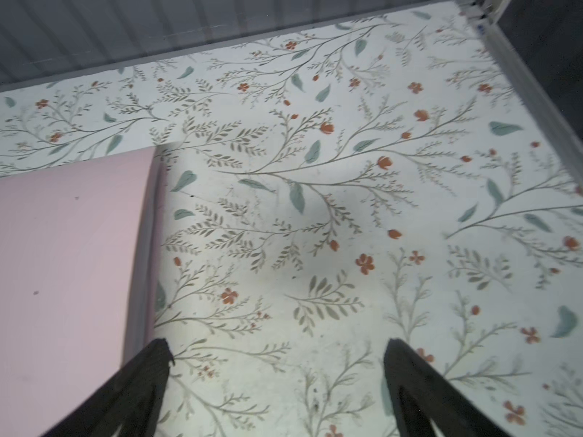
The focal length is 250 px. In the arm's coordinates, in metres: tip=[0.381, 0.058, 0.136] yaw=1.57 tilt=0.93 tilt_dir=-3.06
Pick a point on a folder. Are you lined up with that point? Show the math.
Folder: at (36, 283)
Going straight down, the gripper lands at: (292, 346)
Gap right in the image: about -0.236 m
Gap up in the image: about 0.052 m
Image right, in the arm's axes = (cos(yaw), sin(yaw)) = (cos(1.57), sin(1.57)) = (0.001, 1.000)
Image up, in the arm's axes = (-sin(yaw), cos(yaw)) = (-1.000, 0.001)
Move = gap right * image right + gap up * image up = -0.236 * (0.001, 1.000) + 0.052 * (-1.000, 0.001) = (-0.052, -0.236) m
Target = tip + move = (0.381, 0.058) + (-0.052, -0.236) = (0.329, -0.178) m
Distance to move = sqrt((-0.052)^2 + (-0.236)^2) = 0.242 m
Lined up (within 0.02 m)? 0.242 >= 0.02, so no
